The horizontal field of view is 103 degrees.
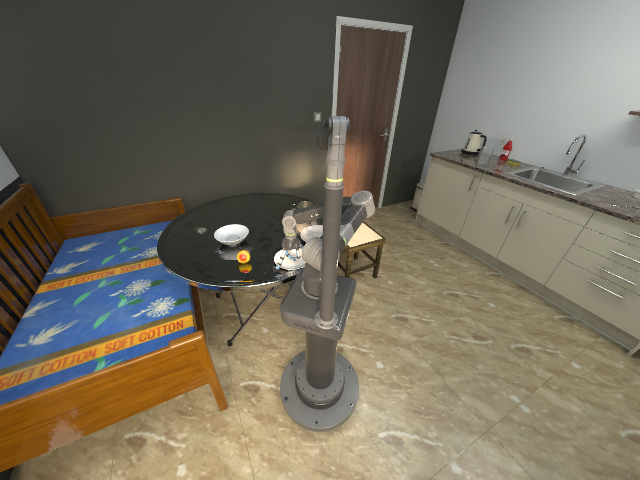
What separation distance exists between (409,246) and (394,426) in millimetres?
1874

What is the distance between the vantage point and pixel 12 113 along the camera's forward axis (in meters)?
1.693

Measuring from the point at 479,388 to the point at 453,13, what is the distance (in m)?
3.591

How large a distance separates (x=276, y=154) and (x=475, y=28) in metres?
2.503

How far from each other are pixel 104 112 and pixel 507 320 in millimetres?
3486

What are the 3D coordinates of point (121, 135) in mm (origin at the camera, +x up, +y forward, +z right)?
(816, 2003, -1550)

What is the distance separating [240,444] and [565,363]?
2.156 m

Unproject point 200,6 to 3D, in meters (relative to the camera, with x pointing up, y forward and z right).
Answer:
(1.682, 1.848, -0.861)

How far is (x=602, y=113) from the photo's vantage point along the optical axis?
2059 mm

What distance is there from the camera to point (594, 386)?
1637 millimetres

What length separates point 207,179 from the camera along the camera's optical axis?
245.7 centimetres

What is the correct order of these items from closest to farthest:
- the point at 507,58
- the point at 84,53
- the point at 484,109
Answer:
the point at 84,53
the point at 507,58
the point at 484,109

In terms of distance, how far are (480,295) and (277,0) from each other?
2986mm

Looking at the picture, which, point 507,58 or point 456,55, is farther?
point 456,55

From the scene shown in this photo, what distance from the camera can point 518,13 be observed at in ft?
7.802

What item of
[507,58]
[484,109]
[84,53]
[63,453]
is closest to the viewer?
[63,453]

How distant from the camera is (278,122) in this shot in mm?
2495

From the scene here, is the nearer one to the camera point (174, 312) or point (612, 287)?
point (174, 312)

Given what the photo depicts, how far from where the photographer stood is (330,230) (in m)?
0.735

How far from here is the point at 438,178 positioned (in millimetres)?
2882

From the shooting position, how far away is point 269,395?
154.3cm

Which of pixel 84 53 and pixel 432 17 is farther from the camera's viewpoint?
pixel 432 17

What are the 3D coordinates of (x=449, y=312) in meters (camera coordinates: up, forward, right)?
(-0.599, 2.118, 1.069)
